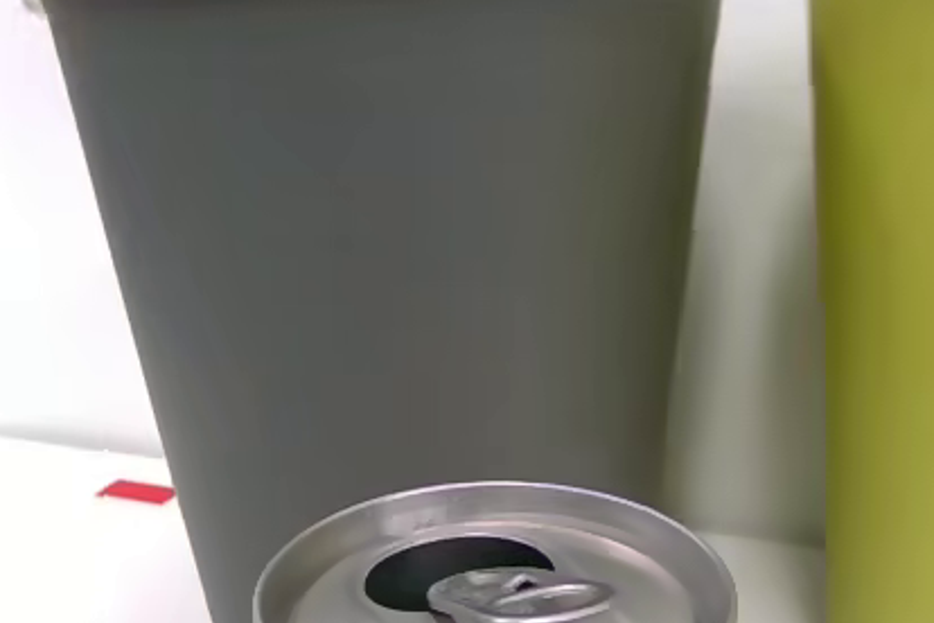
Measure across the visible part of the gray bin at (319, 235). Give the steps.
Actual size ≈ 16.7 cm
Edge pixels: (136, 336), (692, 181)
Size in pixels = sqrt((692 - 136)^2 + (336 - 181)^2) = 577 px
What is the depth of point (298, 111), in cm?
19.7
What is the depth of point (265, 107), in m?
0.198
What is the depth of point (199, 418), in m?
0.249
